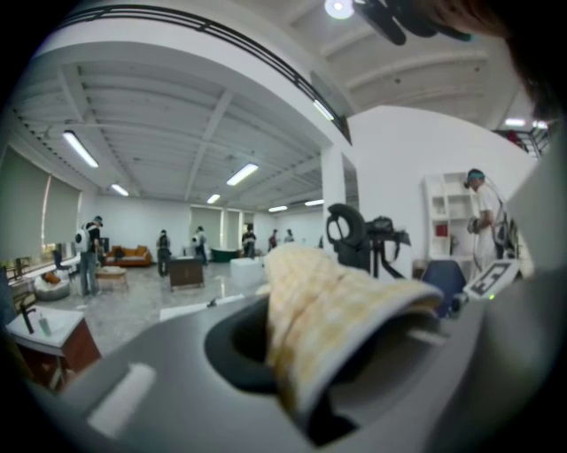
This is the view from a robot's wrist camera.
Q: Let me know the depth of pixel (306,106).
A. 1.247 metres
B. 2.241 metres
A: A
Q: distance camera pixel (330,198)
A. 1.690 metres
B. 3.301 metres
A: A
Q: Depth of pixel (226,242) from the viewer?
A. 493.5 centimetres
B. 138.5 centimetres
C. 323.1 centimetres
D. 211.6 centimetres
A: A
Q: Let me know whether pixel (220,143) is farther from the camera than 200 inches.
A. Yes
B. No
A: B
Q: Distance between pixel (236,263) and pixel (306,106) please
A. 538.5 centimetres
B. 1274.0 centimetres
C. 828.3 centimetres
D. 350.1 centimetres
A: D
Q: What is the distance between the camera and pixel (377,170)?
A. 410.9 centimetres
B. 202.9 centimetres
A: B
